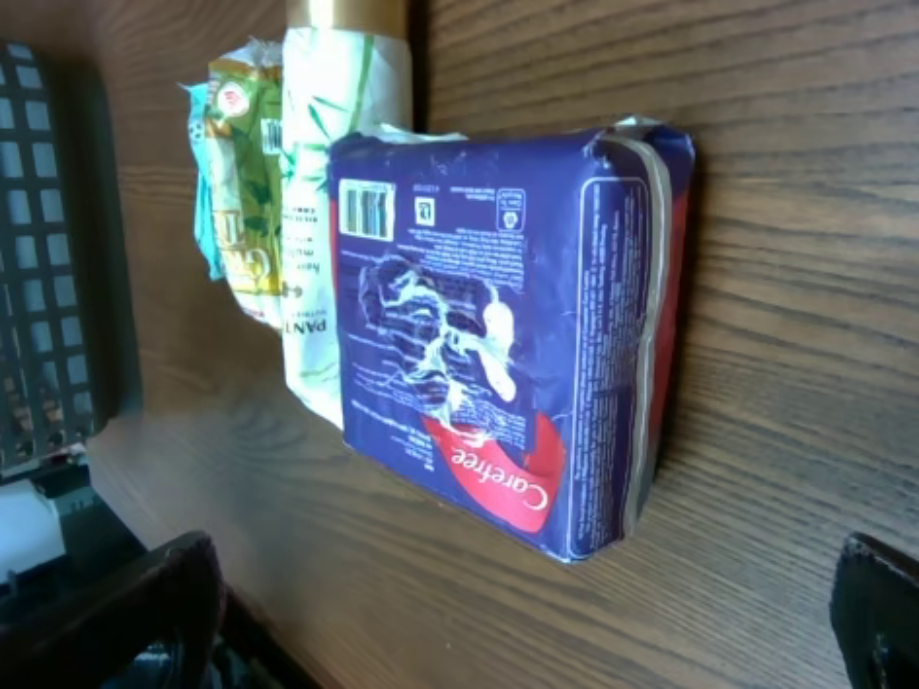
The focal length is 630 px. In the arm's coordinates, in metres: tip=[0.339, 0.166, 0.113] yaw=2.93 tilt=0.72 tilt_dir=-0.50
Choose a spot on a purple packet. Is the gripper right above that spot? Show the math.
Purple packet: pixel (511, 240)
Going straight down, the gripper lands at: (796, 380)
Offset right in the picture ≈ -0.061 m
Offset up in the picture ≈ 0.041 m
Picture right, in the arm's axes = (cos(yaw), sin(yaw)) = (cos(2.93), sin(2.93)) = (-0.978, 0.210)
Picture up, in the arm's axes = (-sin(yaw), cos(yaw)) = (-0.210, -0.978)
Move = offset right * picture right + offset up * picture up = -0.061 * (-0.978, 0.210) + 0.041 * (-0.210, -0.978) = (0.051, -0.053) m
New position = tip + move = (0.339, 0.166) + (0.051, -0.053) = (0.390, 0.113) m
Distance to move = sqrt(0.051^2 + (-0.053)^2) = 0.074 m
Lined up (within 0.02 m)? 0.074 >= 0.02, so no
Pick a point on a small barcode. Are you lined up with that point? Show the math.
Small barcode: pixel (367, 195)
Going straight down, the gripper lands at: (796, 380)
Offset right in the picture ≈ -0.126 m
Offset up in the picture ≈ 0.053 m
Picture right, in the arm's axes = (cos(yaw), sin(yaw)) = (cos(2.93), sin(2.93)) = (-0.978, 0.210)
Picture up, in the arm's axes = (-sin(yaw), cos(yaw)) = (-0.210, -0.978)
Move = offset right * picture right + offset up * picture up = -0.126 * (-0.978, 0.210) + 0.053 * (-0.210, -0.978) = (0.112, -0.078) m
New position = tip + move = (0.339, 0.166) + (0.112, -0.078) = (0.451, 0.088) m
Distance to move = sqrt(0.112^2 + (-0.078)^2) = 0.136 m
Lined up (within 0.02 m)? 0.136 >= 0.02, so no
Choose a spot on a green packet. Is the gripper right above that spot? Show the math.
Green packet: pixel (246, 74)
Going straight down, the gripper lands at: (796, 380)
Offset right in the picture ≈ -0.227 m
Offset up in the picture ≈ 0.103 m
Picture right, in the arm's axes = (cos(yaw), sin(yaw)) = (cos(2.93), sin(2.93)) = (-0.978, 0.210)
Picture up, in the arm's axes = (-sin(yaw), cos(yaw)) = (-0.210, -0.978)
Move = offset right * picture right + offset up * picture up = -0.227 * (-0.978, 0.210) + 0.103 * (-0.210, -0.978) = (0.200, -0.148) m
New position = tip + move = (0.339, 0.166) + (0.200, -0.148) = (0.539, 0.018) m
Distance to move = sqrt(0.200^2 + (-0.148)^2) = 0.249 m
Lined up (within 0.02 m)? 0.249 >= 0.02, so no
